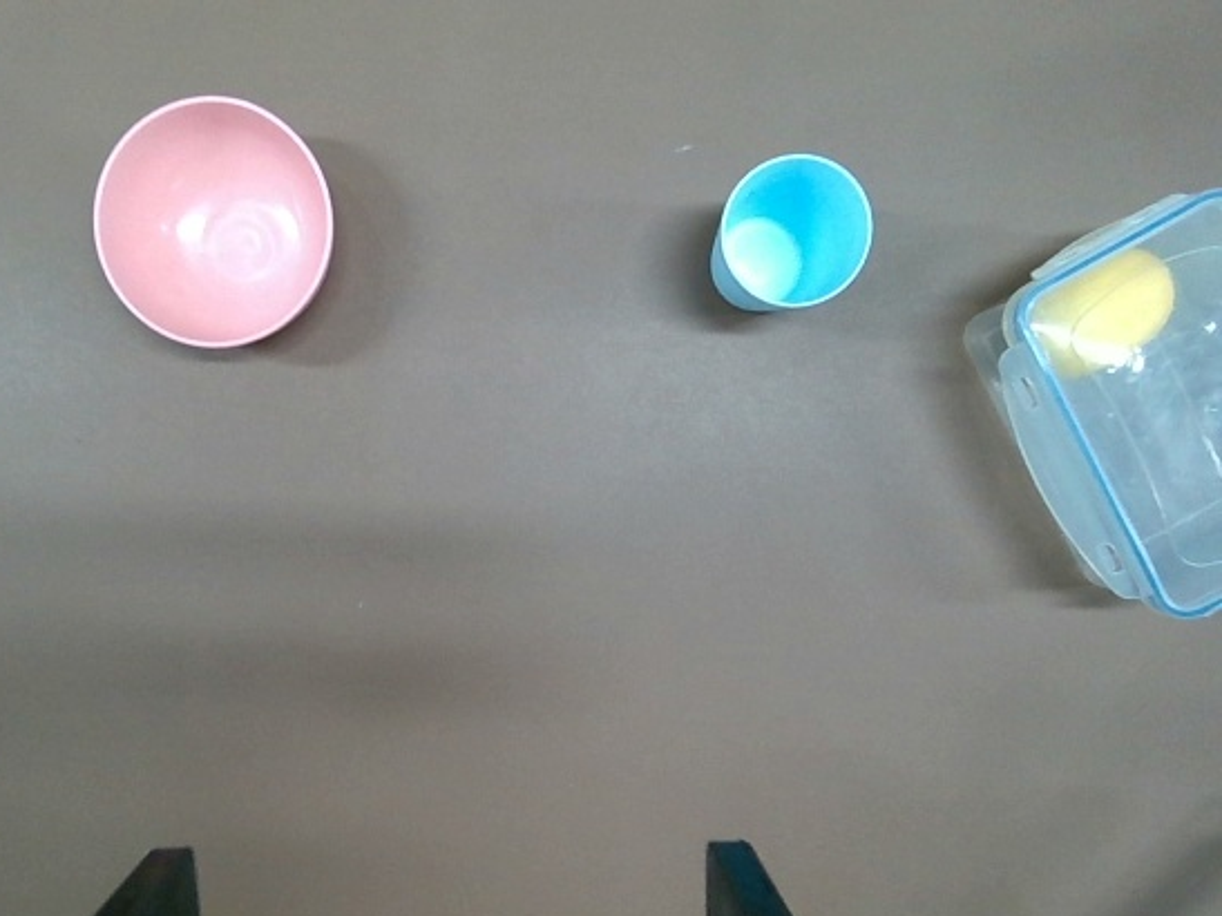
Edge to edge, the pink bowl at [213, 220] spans 13.4 centimeters.
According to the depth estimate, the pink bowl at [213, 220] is 51.4 centimeters from the camera.
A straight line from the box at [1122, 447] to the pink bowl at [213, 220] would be 53.5 centimeters long.
